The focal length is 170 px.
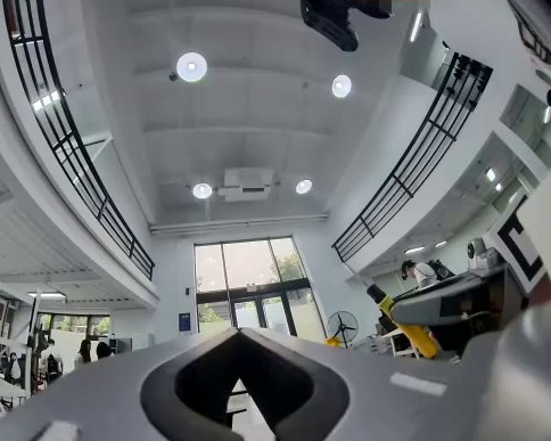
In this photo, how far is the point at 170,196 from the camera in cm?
483.7

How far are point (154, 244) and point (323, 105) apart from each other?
6.331 metres

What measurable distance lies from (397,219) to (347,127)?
10.180ft

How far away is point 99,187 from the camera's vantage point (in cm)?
192.8

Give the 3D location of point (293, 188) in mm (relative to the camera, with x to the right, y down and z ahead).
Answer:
(628, -1128, 6206)

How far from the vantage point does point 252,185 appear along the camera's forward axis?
4424 millimetres

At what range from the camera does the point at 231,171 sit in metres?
4.438

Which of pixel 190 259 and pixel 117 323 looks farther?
pixel 190 259

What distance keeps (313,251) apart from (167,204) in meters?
5.168

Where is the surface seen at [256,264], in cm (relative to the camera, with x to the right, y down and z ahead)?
(-57.3, 139.6, 527.8)

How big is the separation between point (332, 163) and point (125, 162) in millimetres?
6041

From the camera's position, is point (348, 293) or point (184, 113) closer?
point (184, 113)

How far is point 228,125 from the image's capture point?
4.167 m

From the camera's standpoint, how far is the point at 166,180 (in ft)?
14.622

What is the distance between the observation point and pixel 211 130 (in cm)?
402.5

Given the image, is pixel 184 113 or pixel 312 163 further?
pixel 312 163

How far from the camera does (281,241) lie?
242.91 inches
